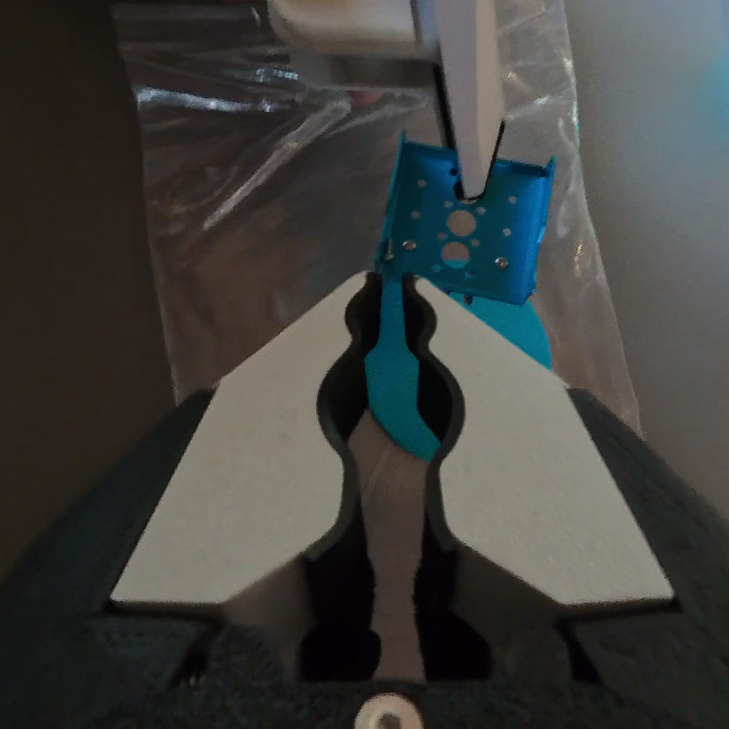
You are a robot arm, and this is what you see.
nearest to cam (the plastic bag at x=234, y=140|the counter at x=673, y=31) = plastic bag
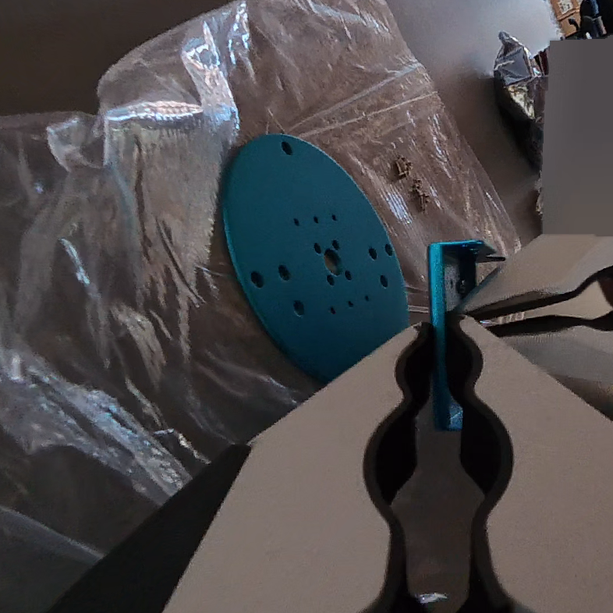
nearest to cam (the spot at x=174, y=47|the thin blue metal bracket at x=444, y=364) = thin blue metal bracket at x=444, y=364
